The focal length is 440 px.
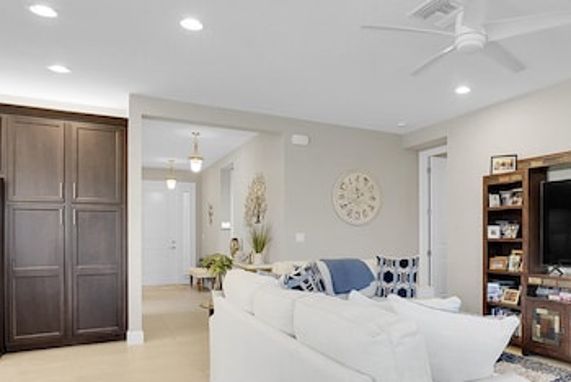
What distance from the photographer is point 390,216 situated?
6.09 meters

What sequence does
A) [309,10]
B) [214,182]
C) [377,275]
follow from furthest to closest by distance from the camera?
1. [214,182]
2. [377,275]
3. [309,10]

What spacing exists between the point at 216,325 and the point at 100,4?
2.19m

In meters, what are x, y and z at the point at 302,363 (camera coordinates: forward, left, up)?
(1.69, -0.08, -0.68)

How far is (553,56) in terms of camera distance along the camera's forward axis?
331 cm

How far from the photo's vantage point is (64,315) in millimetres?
4931

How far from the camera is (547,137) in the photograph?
395 centimetres

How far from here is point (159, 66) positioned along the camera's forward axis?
4.17 m

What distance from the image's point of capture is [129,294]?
5006 millimetres

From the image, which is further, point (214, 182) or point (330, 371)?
point (214, 182)

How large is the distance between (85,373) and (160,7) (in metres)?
2.96

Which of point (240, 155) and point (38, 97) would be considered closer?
point (38, 97)

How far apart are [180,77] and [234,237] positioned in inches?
162

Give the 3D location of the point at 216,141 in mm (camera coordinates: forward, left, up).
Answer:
(7556, 1022, 761)

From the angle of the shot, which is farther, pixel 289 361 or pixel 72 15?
pixel 72 15

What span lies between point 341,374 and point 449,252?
13.5ft

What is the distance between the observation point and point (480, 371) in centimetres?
155

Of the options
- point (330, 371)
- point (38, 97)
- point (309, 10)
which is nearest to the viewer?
point (330, 371)

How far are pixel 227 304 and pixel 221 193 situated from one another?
636 centimetres

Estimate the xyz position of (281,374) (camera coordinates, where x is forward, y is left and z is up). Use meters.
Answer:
(1.88, 0.01, -0.80)

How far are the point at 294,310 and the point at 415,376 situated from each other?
0.78 meters

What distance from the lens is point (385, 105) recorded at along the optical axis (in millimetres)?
4903

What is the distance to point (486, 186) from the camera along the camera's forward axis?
4.31m
